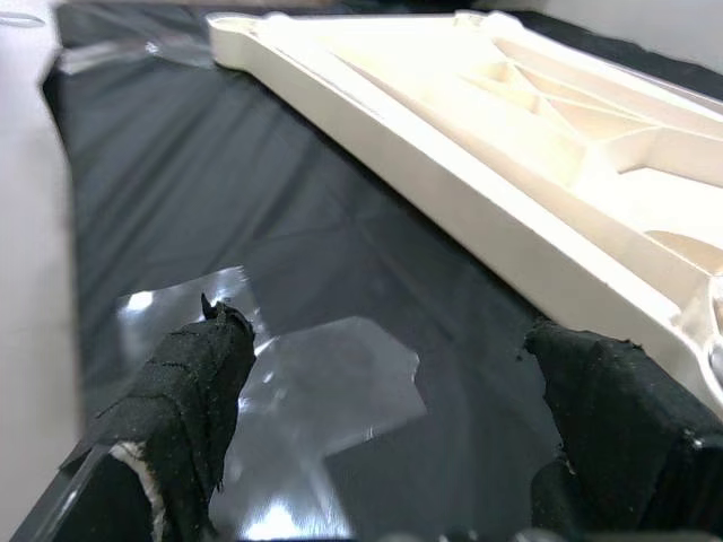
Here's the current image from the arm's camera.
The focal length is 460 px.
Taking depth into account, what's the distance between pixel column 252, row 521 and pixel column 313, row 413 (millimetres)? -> About 43 millimetres.
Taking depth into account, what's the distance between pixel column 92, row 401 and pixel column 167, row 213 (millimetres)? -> About 123 millimetres.
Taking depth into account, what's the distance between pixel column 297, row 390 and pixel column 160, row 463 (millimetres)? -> About 127 millimetres.
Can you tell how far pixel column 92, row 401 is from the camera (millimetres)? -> The camera is 174 millimetres from pixel column 92, row 401.
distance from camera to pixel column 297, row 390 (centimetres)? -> Pixel column 297, row 390 sits about 18.7 centimetres away.
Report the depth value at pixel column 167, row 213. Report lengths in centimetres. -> It's about 26.5 centimetres away.
